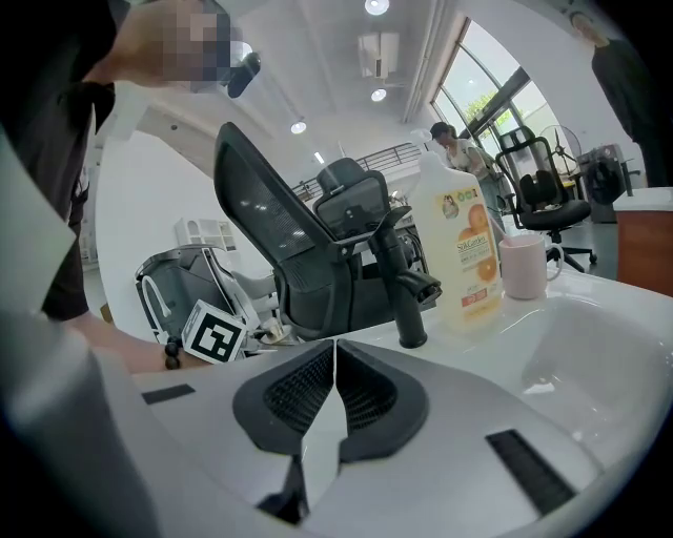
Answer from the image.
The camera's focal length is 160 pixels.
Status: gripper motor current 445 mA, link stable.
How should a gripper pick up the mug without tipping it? Grip it gently and keep it upright.
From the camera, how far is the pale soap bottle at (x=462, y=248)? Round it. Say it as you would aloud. Seventeen centimetres
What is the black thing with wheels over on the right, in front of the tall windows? It is a black office chair.
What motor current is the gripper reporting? 445 mA
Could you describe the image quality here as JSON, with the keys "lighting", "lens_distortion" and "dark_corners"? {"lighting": "bright", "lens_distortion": "strong fisheye", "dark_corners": true}
